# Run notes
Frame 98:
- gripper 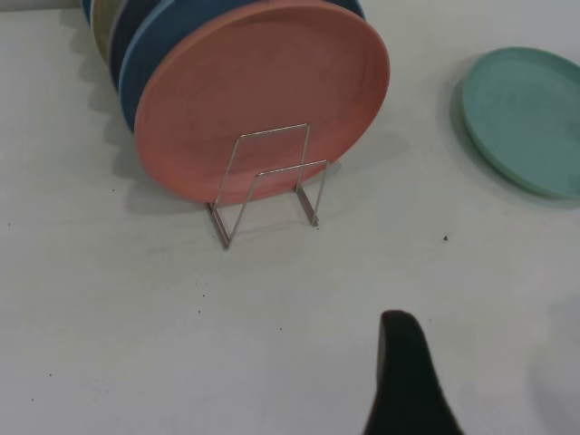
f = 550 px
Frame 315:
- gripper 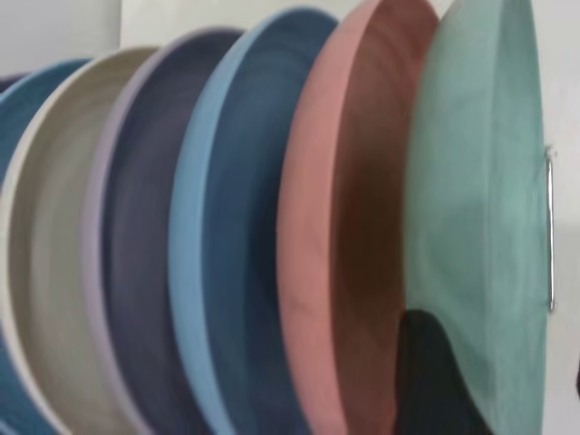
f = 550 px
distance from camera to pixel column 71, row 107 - 0.234 m.
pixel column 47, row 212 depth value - 0.228 m.
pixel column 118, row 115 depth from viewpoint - 0.193 m.
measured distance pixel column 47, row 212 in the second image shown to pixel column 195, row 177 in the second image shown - 0.092 m.
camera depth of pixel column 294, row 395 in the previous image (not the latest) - 0.429 m.
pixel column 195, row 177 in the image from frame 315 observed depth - 0.170 m.
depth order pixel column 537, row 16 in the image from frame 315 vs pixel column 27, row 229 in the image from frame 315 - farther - Pixel column 537, row 16 in the image from frame 315.
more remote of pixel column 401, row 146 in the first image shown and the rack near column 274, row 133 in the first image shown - Pixel column 401, row 146 in the first image shown.
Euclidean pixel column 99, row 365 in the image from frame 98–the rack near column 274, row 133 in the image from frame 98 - 0.226 m.
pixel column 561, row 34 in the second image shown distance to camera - 0.303 m.
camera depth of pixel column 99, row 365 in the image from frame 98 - 0.410 m.
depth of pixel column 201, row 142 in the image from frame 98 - 0.443 m.
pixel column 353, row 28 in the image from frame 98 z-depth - 0.390 m.
